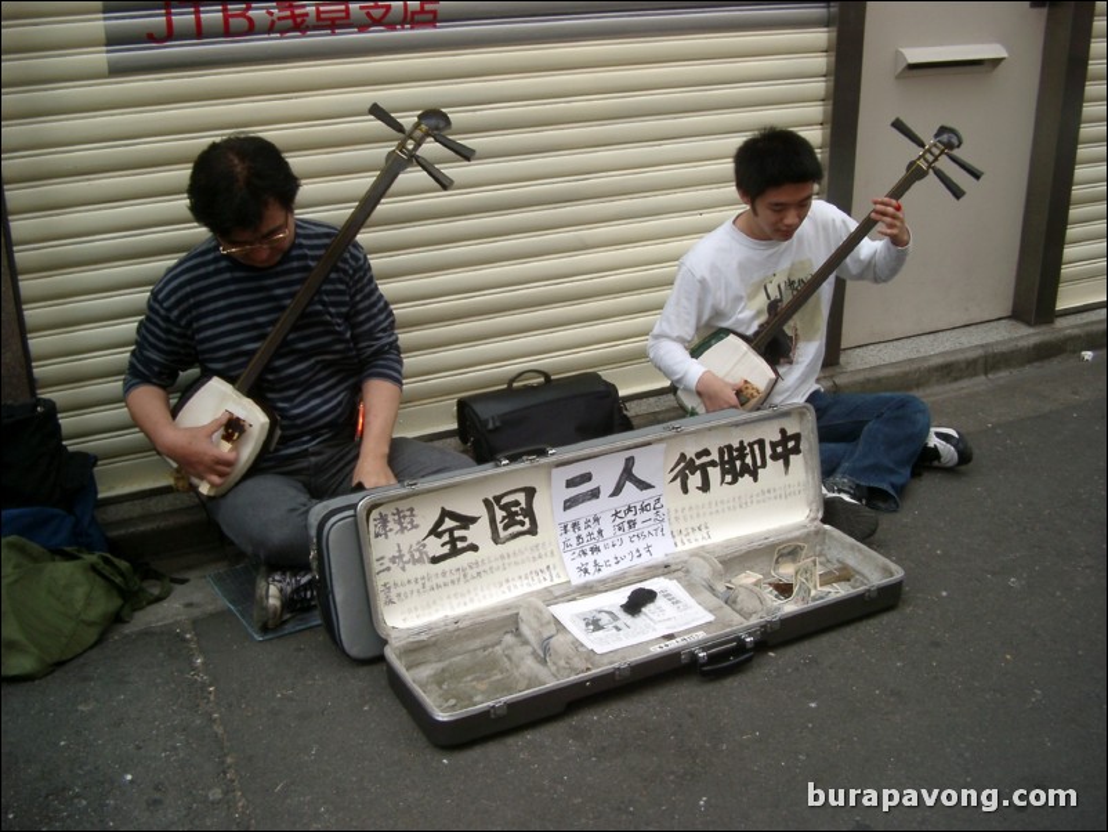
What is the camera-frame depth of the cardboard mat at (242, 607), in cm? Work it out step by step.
Edge pixels: (211, 573), (302, 631)
True size across the view ≈ 35.3 cm
Size in pixels = √((302 − 211)² + (631 − 573)²) = 108 px
Focal length ≈ 1180 px
Distance from the camera = focal length × true size ÷ size in pixels = 1180 × 35.3 ÷ 108 = 385.7 cm
